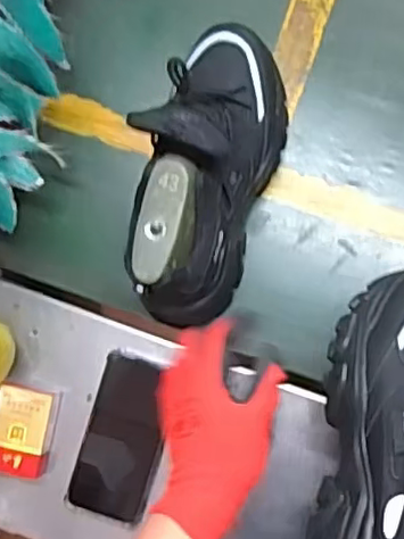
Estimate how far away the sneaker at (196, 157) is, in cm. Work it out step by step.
Edges: (209, 29), (205, 324)
Actual size across the view ≈ 28.3 cm
Size in pixels = √((209 - 205)² + (324 - 29)²) = 295 px
Focal length ≈ 670 px
Distance = focal length × actual size / size in pixels = 670 × 28.3 / 295 = 64.3 cm
